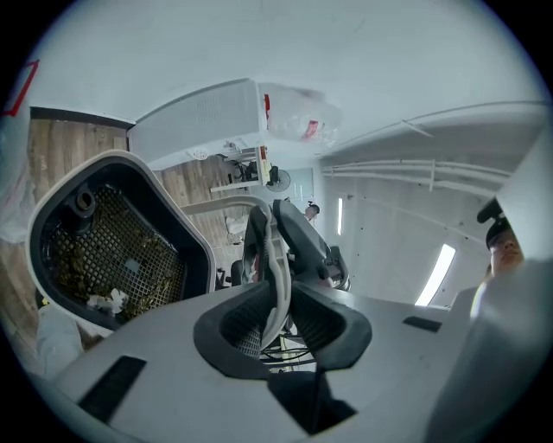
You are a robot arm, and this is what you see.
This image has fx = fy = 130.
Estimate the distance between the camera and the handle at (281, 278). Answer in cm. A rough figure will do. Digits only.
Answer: 10
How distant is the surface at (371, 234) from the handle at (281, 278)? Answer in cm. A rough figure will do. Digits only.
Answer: 396
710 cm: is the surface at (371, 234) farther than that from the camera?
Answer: No
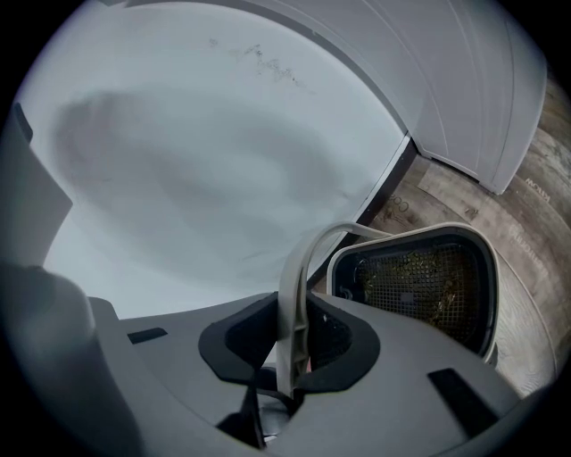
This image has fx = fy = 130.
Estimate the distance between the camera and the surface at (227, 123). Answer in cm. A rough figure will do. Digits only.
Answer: 17
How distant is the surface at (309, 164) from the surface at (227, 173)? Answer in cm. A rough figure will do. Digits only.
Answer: 16
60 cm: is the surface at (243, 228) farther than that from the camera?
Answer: No
